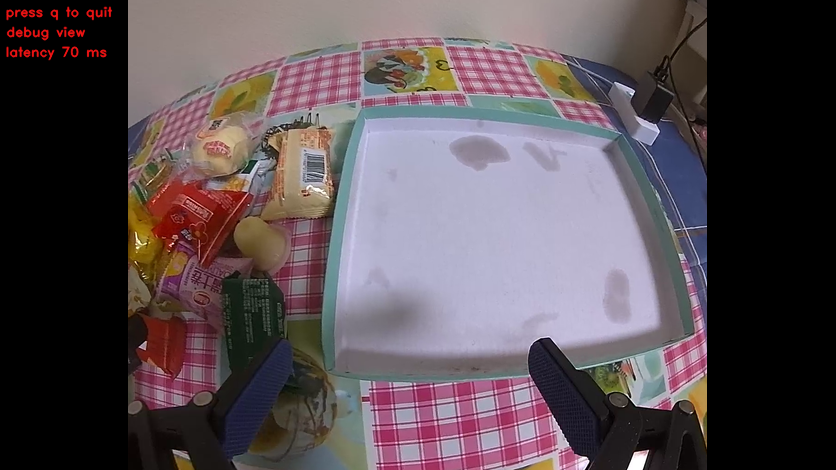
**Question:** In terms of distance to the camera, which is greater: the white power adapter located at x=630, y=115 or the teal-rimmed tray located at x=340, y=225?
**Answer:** white power adapter

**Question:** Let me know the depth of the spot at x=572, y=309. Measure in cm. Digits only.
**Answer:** 18.6

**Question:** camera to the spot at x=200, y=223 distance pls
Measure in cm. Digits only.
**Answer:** 16.8

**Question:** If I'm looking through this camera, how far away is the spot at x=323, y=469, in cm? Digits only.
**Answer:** 13.1

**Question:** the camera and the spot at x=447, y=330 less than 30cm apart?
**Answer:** Yes.

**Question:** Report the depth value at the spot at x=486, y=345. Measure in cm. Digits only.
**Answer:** 17.6

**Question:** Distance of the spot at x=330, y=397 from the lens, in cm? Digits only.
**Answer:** 15.9

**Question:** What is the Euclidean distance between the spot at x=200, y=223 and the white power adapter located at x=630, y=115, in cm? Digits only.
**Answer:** 51.7

